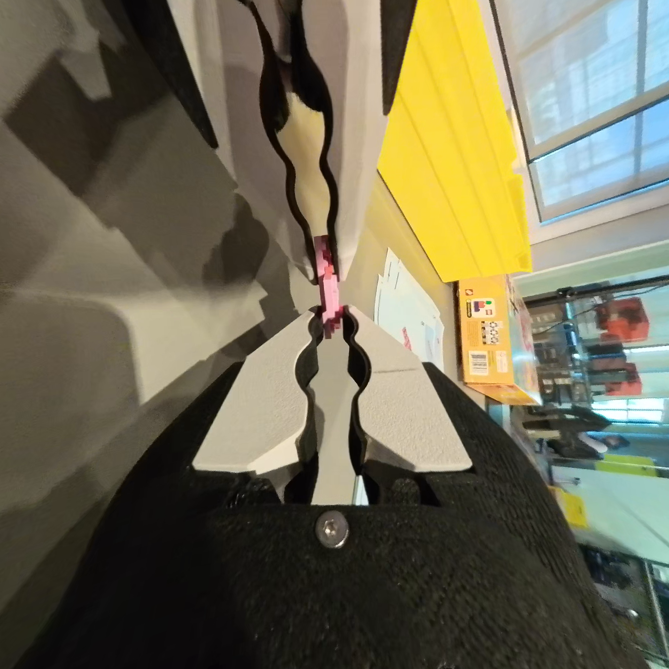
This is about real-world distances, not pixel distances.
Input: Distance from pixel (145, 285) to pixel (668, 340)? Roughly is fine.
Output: 238 inches.
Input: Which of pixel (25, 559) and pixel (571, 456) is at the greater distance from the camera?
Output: Pixel (571, 456).
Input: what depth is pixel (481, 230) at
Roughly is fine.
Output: 12 inches.
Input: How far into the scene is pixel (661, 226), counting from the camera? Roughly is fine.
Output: 95 inches.
